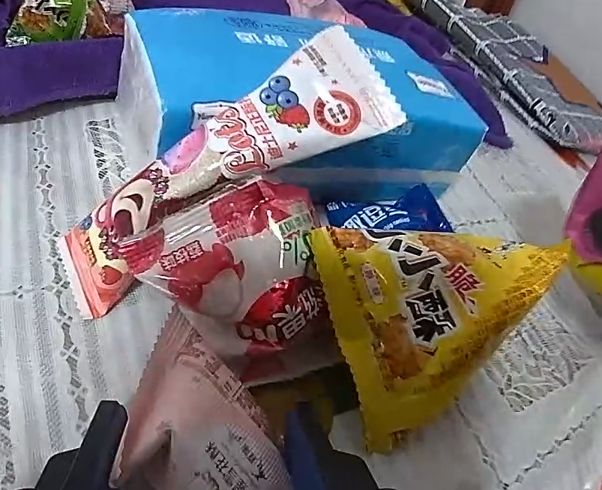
How far is the lychee pack at (244, 264) beyond the pale pink packet at (214, 474) as seen from the camera? (Unit: millimeters) Format: JSON

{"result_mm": 32}

For this image, determine the depth of the yellow triangular pack at (423, 317). (Unit: millimeters) Format: JSON

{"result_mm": 131}

camera to pixel (131, 58) longer than camera to the long strawberry bar at (289, 114)? Format: JSON

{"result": true}

closer to camera: pixel (574, 434) or pixel (527, 251)? Format: JSON

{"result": "pixel (527, 251)"}

How far back from the lens is pixel (212, 6)? (Unit: millimeters) Format: JSON

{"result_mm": 341}

Find the depth of pixel (305, 268). (Unit: millimeters) Format: JSON

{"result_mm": 132}

What depth does the camera see pixel (373, 299) at? (Unit: millimeters) Format: JSON

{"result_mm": 133}

Guess how far pixel (79, 176) is from the lens. (Unit: millimeters) Format: JSON

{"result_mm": 177}

